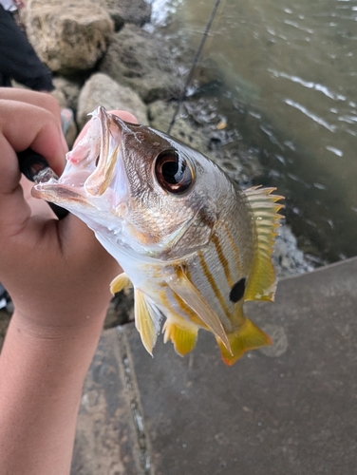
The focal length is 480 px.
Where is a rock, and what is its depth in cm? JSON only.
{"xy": [140, 64], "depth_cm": 228.3}
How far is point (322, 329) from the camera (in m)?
1.13
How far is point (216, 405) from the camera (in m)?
1.02
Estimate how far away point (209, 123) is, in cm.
213.4
